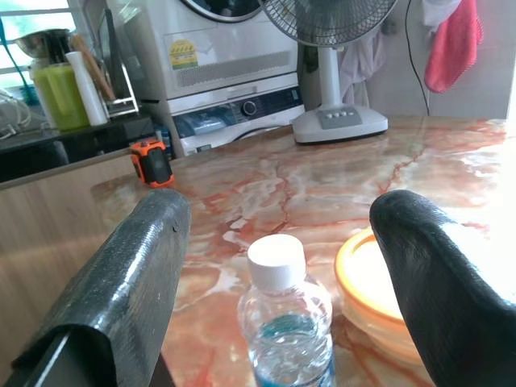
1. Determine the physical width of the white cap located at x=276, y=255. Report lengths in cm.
3 cm
